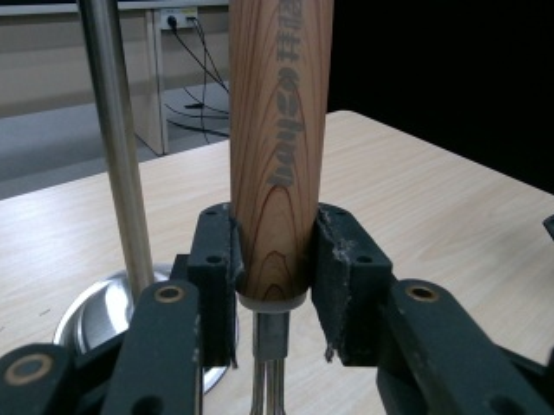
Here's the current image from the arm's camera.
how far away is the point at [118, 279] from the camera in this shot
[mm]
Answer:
Roughly 330 millimetres.
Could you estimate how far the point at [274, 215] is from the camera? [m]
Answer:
That's 0.092 metres.
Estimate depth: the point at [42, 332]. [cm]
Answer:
Somewhere near 28.6 centimetres.
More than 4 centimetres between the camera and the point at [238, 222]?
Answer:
Yes
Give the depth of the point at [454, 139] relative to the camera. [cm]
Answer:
Somewhere near 120.9 centimetres.
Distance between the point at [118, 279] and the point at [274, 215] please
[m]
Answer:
About 0.285 metres.
